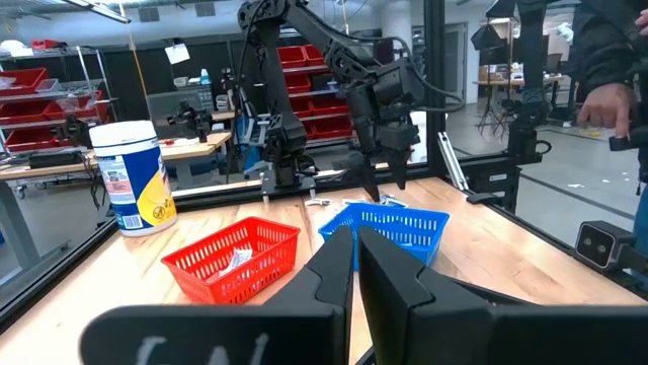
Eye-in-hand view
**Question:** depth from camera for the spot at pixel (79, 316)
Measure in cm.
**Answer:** Approximately 42.0 centimeters.

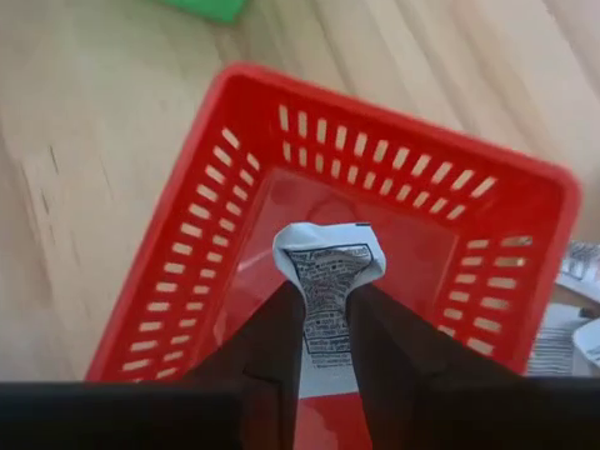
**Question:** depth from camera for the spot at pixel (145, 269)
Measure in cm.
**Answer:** Approximately 12.5 centimeters.

